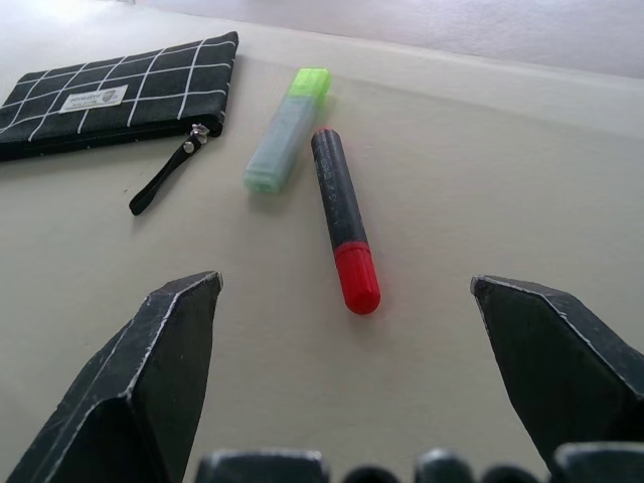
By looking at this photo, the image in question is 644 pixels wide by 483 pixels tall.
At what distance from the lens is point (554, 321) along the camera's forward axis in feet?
0.228

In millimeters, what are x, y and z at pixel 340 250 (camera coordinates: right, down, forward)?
(10, 4, 172)

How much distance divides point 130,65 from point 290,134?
7.13 inches

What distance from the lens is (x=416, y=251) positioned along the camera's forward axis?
0.182 meters

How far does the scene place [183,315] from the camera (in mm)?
73

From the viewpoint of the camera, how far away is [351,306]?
16.0 cm

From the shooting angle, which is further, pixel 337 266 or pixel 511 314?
pixel 337 266

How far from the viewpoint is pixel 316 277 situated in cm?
18.4

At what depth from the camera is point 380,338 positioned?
15.9 centimetres

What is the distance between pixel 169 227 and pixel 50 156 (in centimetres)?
13.8

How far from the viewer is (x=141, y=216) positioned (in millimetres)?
227

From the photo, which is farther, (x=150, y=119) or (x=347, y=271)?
(x=150, y=119)

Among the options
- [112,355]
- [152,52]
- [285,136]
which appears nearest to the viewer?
[112,355]

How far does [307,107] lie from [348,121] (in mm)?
27

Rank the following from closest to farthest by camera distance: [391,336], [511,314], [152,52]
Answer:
[511,314]
[391,336]
[152,52]

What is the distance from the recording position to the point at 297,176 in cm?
22.5

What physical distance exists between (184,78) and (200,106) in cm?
4.4

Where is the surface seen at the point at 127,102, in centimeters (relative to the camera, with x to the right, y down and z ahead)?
(-13.7, -10.0, 28.4)

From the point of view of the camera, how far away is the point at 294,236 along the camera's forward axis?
20.0cm

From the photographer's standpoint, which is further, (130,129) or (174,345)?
(130,129)

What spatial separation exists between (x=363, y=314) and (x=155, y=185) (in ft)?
0.499

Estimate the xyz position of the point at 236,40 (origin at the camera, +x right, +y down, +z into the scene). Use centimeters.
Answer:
(-6.5, -16.5, 32.4)

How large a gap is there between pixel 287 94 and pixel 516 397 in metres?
0.226
